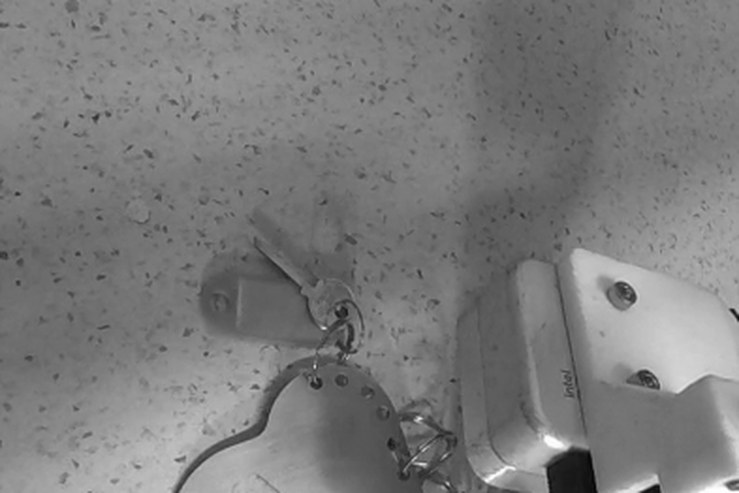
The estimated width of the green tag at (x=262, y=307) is 0.9 inches.
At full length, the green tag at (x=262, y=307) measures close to 1.4 inches.
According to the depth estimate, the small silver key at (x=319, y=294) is 9.7 inches from the camera.
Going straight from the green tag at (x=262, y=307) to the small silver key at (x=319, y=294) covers 0.8 inches.
